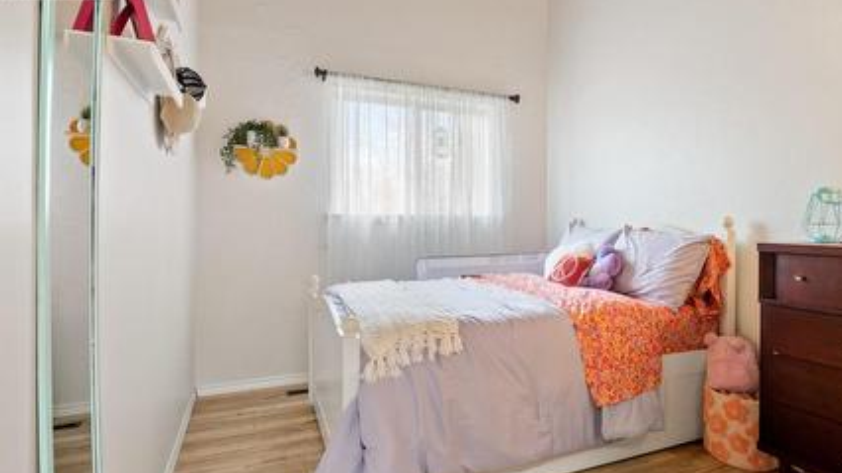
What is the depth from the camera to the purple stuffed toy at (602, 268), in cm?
281.2
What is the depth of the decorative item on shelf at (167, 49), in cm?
173.2
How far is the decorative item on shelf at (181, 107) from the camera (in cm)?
193.4
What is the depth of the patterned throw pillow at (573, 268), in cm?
293.2
